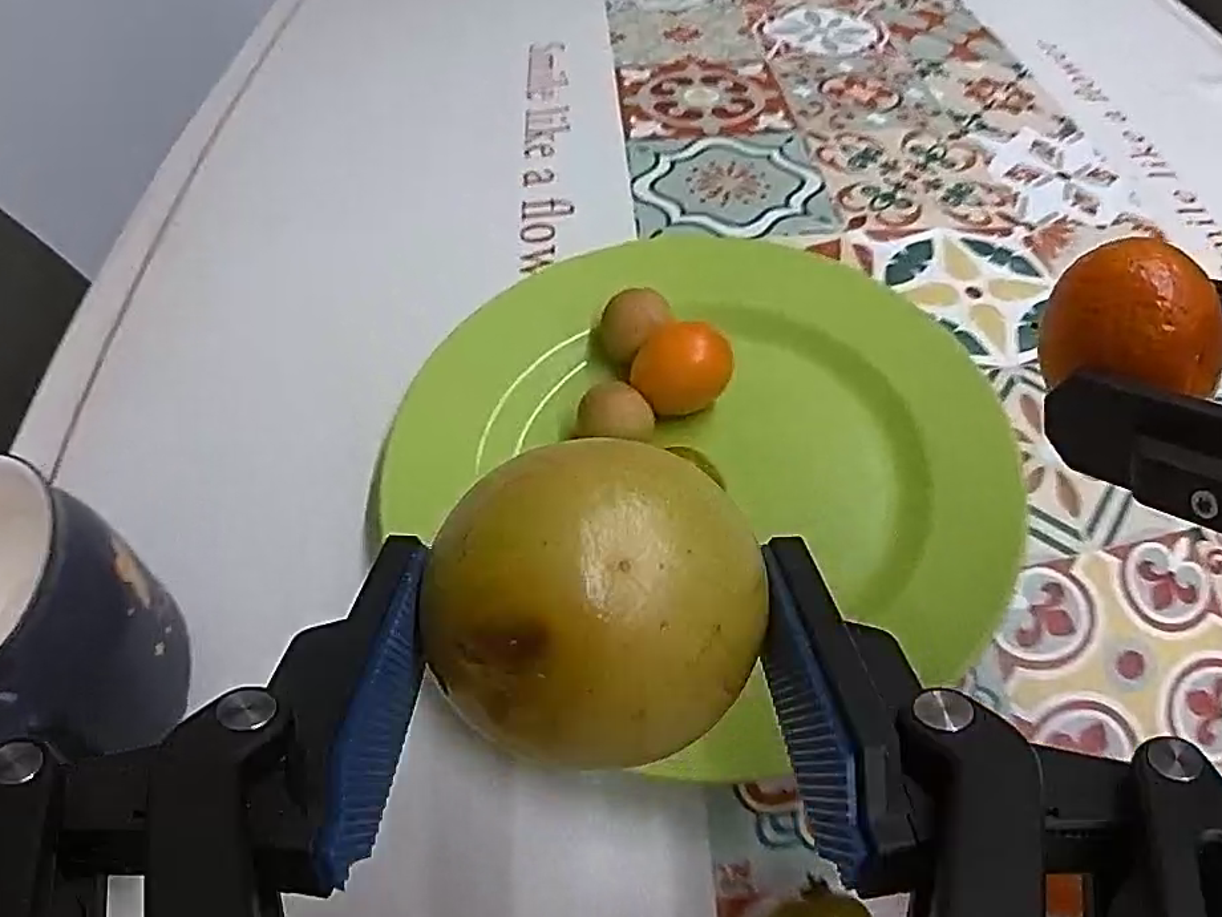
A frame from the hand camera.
[request] If the dark blue mug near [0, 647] were dragged vertically to the bottom of the photo, would the bottom-left quarter contain it? Return JSON.
[reply] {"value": "yes"}
[request] Sorting detections by x ascending, would the dark blue mug come before or after an object sitting exactly at the image centre? Return JSON.
[reply] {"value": "before"}
[request] In a depth visualization where nearer surfaces are drawn brighter, which would appear darker, the dark blue mug or the green fruit near [590, 610]? Return JSON.
[reply] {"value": "the dark blue mug"}
